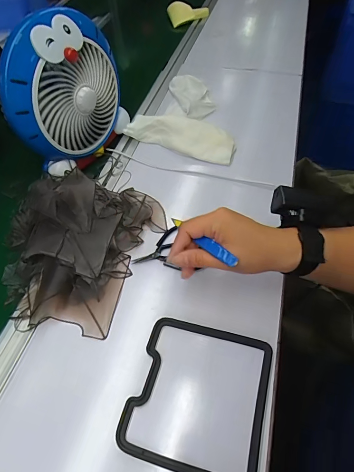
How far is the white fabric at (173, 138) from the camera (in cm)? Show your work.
Edges: (132, 120), (234, 152)
True span ≈ 20.5 cm
Span in the image = √((234 − 132)² + (152 − 120)²) = 107 px
Focal length ≈ 320 px
Depth = focal length × true span ÷ span in the image = 320 × 20.5 ÷ 107 = 61.3 cm
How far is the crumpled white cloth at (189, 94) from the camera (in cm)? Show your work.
Edges: (178, 75), (204, 118)
True span ≈ 11.2 cm
Span in the image = √((204 − 178)² + (118 − 75)²) = 50 px
Depth = focal length × true span ÷ span in the image = 320 × 11.2 ÷ 50 = 71.7 cm
